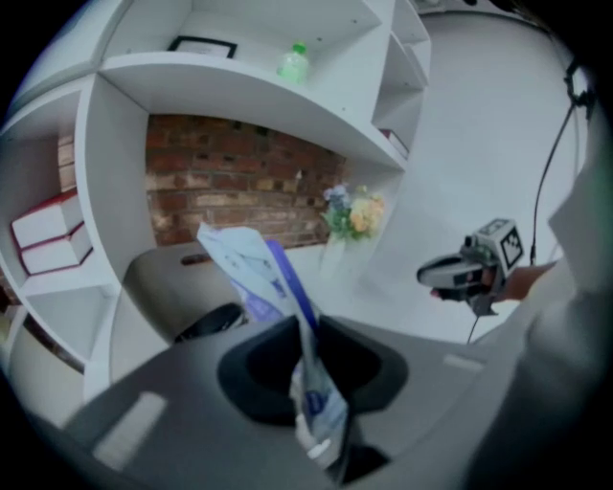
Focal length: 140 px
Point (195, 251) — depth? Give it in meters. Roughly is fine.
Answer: 0.25 meters, roughly.
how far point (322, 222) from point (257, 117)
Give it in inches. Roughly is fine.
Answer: 22 inches
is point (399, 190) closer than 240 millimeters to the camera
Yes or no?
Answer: no
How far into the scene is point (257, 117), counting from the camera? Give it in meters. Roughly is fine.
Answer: Close to 0.25 meters.
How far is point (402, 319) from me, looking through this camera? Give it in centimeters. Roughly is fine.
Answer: It's about 49 centimeters away.
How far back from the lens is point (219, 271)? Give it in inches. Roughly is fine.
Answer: Roughly 12 inches from the viewpoint.
